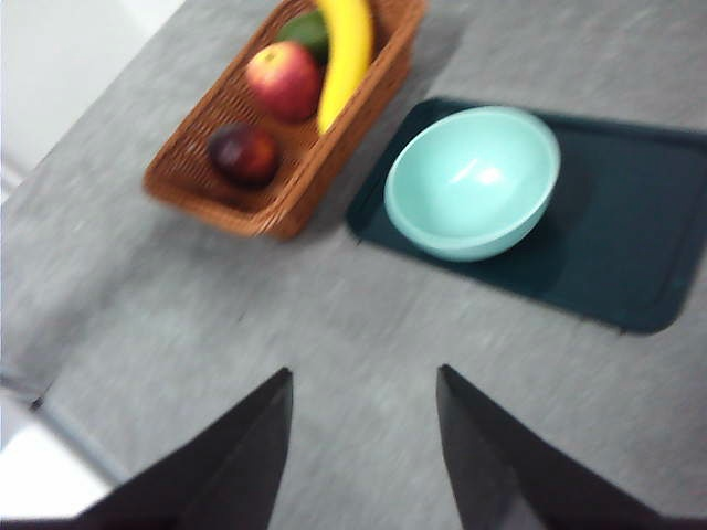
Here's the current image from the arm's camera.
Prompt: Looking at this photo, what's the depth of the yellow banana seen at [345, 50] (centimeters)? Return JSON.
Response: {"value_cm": 47.6}

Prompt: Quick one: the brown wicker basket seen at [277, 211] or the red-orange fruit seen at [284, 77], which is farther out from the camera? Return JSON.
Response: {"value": "red-orange fruit"}

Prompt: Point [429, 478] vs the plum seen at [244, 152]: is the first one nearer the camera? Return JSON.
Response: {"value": true}

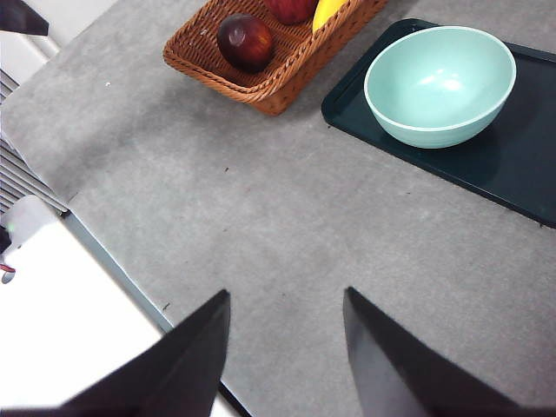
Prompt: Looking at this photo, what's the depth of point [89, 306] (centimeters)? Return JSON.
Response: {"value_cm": 40.4}

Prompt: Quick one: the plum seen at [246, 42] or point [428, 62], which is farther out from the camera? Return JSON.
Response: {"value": "plum seen at [246, 42]"}

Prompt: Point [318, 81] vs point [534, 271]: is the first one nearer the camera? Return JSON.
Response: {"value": false}

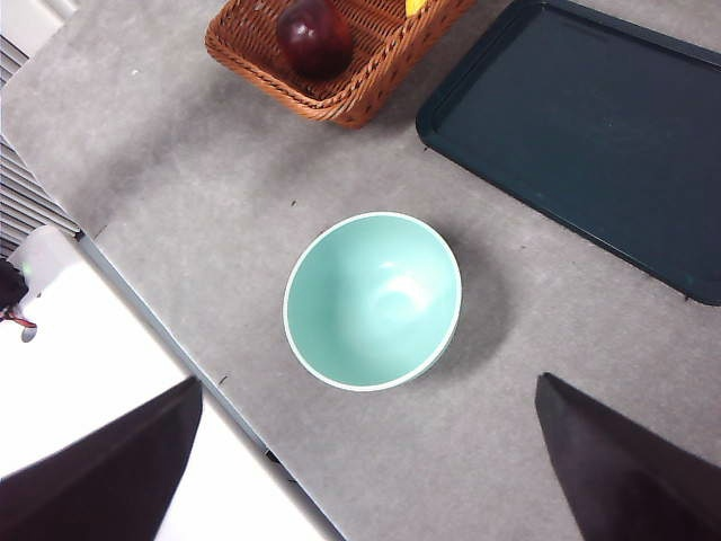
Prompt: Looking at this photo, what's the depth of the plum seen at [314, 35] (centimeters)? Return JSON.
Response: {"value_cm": 43.5}

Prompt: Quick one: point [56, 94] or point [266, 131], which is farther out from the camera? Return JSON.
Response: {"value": "point [56, 94]"}

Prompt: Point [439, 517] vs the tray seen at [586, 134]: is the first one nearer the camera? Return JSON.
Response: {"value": true}

